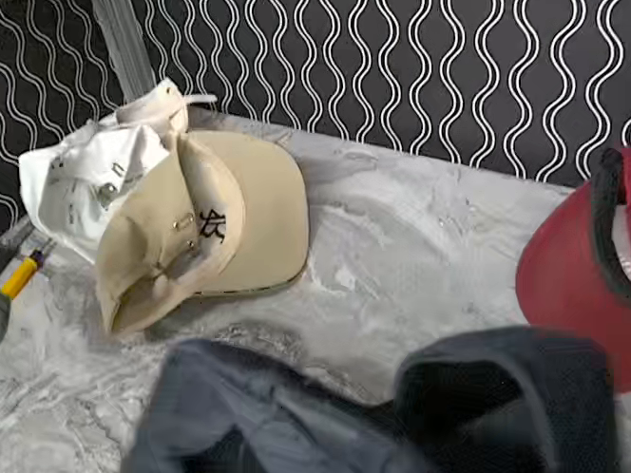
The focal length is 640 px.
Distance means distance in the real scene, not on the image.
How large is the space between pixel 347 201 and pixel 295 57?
0.738 feet

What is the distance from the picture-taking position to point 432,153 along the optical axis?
33.58 inches

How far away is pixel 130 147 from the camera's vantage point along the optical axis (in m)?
0.791

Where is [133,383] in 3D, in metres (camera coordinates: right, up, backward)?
(-0.186, -0.137, -0.636)

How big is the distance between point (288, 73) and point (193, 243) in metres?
0.309

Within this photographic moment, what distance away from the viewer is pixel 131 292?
667mm

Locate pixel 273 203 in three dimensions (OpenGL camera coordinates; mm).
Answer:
(-52, 37, -730)

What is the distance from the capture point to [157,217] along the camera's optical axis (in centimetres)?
71.3

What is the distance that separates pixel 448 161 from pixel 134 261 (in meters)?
0.423

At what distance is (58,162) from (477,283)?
0.501 metres

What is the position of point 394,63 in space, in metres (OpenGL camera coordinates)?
(0.096, 0.206, -0.805)

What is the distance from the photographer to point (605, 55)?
26.36 inches

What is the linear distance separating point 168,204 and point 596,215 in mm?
441

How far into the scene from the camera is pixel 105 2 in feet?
3.205

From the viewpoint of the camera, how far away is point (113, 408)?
0.617 m

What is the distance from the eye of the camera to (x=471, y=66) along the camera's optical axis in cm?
75.3

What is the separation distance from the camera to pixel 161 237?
0.711 metres
